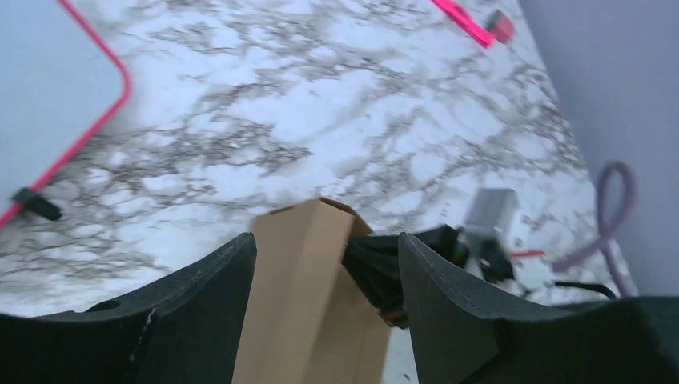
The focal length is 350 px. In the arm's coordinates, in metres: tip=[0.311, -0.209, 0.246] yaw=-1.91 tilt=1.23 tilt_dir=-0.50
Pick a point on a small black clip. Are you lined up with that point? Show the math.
Small black clip: at (36, 204)
Where the gripper would land if it went straight down: (239, 281)
Error right in the image ≈ -0.166 m
Error up in the image ≈ 0.051 m
Image right, in the arm's axes = (cos(yaw), sin(yaw)) = (cos(-1.91), sin(-1.91)) = (-0.333, -0.943)
Image up, in the arm's axes = (-sin(yaw), cos(yaw)) = (0.943, -0.333)
Move = error right × image right + error up × image up = -0.166 × (-0.333, -0.943) + 0.051 × (0.943, -0.333) = (0.103, 0.140) m
Goal = tip + move = (0.311, -0.209) + (0.103, 0.140) = (0.414, -0.069) m
Length of the move = √(0.103² + 0.140²) = 0.174 m
Lined up (within 0.02 m)? 0.174 ≥ 0.02, so no
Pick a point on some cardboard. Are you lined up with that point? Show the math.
Cardboard: at (331, 340)
Where the gripper would land if it went straight down: (239, 281)
Error right in the image ≈ 0.101 m
Error up in the image ≈ -0.058 m
Image right, in the arm's axes = (cos(yaw), sin(yaw)) = (cos(-1.91), sin(-1.91)) = (-0.333, -0.943)
Image up, in the arm's axes = (-sin(yaw), cos(yaw)) = (0.943, -0.333)
Move = error right × image right + error up × image up = 0.101 × (-0.333, -0.943) + (-0.058) × (0.943, -0.333) = (-0.088, -0.076) m
Goal = tip + move = (0.311, -0.209) + (-0.088, -0.076) = (0.223, -0.285) m
Length of the move = √((-0.088)² + (-0.076)²) = 0.116 m
Lined up (within 0.02 m)? 0.116 ≥ 0.02, so no
